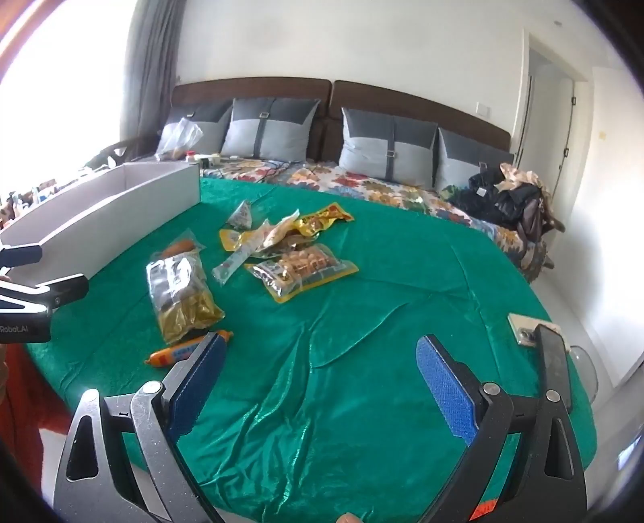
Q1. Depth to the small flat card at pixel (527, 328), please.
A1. 11.8 in

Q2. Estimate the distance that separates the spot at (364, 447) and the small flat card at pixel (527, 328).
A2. 13.4 in

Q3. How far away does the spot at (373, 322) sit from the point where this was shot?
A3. 11.9 in

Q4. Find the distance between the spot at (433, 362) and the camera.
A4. 3.6 in

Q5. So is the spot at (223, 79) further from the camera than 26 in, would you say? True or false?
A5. true

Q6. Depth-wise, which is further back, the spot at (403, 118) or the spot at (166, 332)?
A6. the spot at (403, 118)

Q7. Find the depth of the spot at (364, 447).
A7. 6.7 in

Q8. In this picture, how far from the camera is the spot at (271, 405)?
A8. 7.7 in

